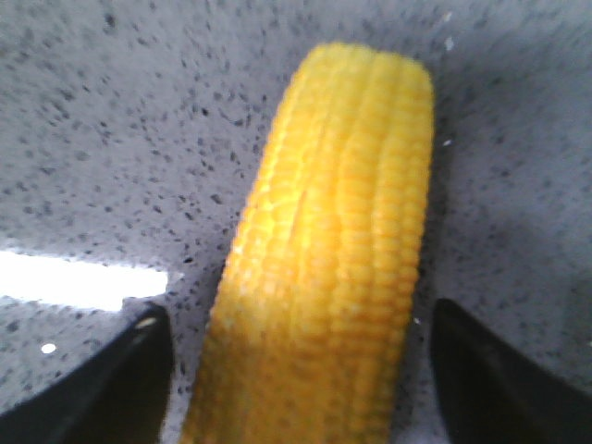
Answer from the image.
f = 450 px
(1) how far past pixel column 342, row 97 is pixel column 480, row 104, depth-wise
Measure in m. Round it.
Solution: 0.04
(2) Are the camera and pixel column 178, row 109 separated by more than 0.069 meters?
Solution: Yes.
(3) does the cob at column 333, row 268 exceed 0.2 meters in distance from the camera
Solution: No.
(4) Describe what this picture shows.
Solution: A yellow ear of corn lies on a speckled grey surface, with two blurry dark gripper tips near the bottom of the view and a bright white strip on the left.
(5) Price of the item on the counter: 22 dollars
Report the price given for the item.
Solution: The item's price is 22 dollars.
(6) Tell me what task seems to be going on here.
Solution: The gripper seems to be lining up to pick up the corn.
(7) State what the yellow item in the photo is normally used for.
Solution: Corn is normally eaten as food, though this one could be a toy meant for pretend play.
